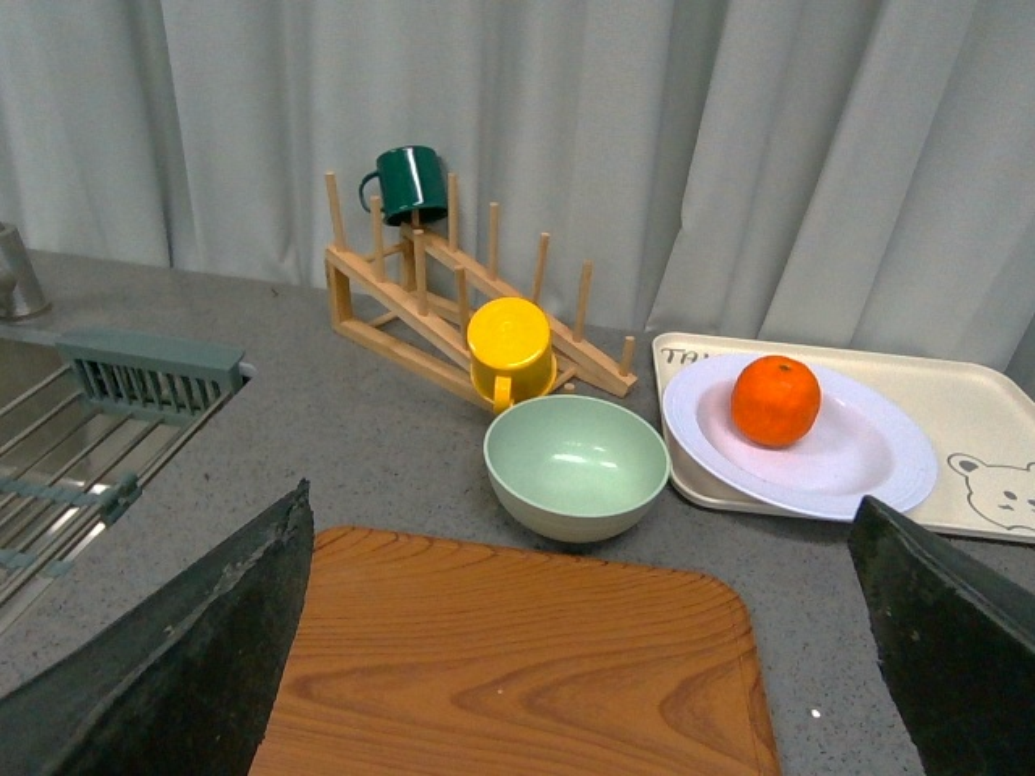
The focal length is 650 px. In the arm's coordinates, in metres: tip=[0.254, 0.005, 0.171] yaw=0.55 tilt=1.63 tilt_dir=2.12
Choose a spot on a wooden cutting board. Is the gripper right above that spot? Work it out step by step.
Wooden cutting board: pixel (518, 663)
Spot straight below the gripper: below the image
Gap right in the image ≈ -0.001 m
Gap up in the image ≈ 0.188 m
Image right, in the arm's axes = (cos(yaw), sin(yaw)) = (cos(0.55), sin(0.55)) = (0.853, 0.523)
Image up, in the arm's axes = (-sin(yaw), cos(yaw)) = (-0.523, 0.853)
Move = gap right * image right + gap up * image up = -0.001 * (0.853, 0.523) + 0.188 * (-0.523, 0.853) = (-0.099, 0.160) m
New position = tip + move = (0.254, 0.005) + (-0.099, 0.160) = (0.155, 0.165) m
Length of the move = sqrt((-0.099)^2 + 0.160^2) = 0.188 m
Lined up (within 0.02 m)? 0.188 >= 0.02, so no
